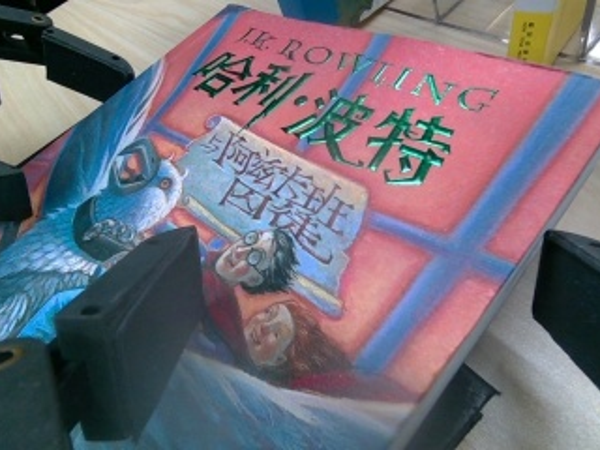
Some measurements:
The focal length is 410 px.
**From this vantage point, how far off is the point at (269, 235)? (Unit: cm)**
11.1 cm.

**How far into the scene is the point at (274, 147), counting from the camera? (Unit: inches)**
5.1 in.

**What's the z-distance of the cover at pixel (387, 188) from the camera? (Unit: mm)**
109 mm.

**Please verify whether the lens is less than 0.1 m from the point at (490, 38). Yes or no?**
No.

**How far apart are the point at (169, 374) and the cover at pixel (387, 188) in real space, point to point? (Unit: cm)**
6.8 cm.

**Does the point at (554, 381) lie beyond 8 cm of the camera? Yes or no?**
Yes.

